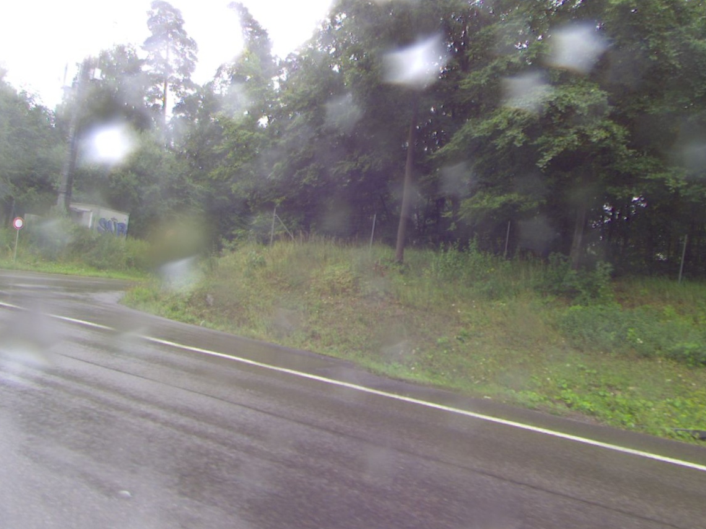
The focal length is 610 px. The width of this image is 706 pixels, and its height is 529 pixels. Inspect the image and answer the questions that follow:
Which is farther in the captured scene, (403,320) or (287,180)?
(287,180)

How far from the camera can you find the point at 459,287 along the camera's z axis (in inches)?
685

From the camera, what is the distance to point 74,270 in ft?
114

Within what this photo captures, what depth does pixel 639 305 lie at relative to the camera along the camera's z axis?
50.2 ft

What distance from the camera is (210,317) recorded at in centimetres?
1715

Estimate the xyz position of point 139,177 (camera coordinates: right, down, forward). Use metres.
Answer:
(-17.48, -6.80, 49.74)

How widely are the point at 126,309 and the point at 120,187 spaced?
31.9 m

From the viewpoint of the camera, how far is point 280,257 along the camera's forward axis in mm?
21826

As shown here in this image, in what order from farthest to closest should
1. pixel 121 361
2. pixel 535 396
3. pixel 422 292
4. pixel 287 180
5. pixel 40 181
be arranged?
pixel 40 181, pixel 287 180, pixel 422 292, pixel 535 396, pixel 121 361

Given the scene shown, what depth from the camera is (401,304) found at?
15.9 metres

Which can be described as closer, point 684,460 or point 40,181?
point 684,460

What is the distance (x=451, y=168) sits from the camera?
2067cm

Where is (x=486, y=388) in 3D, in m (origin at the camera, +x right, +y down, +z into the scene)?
(2.49, 2.23, 11.42)

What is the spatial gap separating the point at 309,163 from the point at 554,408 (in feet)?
63.3

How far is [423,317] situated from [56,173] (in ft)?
143

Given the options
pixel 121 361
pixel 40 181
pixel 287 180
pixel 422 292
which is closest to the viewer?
pixel 121 361

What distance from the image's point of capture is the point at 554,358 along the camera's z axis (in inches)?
510

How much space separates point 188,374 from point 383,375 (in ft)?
15.3

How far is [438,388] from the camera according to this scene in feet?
37.9

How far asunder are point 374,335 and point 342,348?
872mm

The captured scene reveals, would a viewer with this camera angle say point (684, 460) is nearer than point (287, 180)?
Yes

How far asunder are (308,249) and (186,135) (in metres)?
44.3

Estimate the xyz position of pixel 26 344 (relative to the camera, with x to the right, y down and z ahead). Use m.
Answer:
(-4.82, 1.14, 8.88)
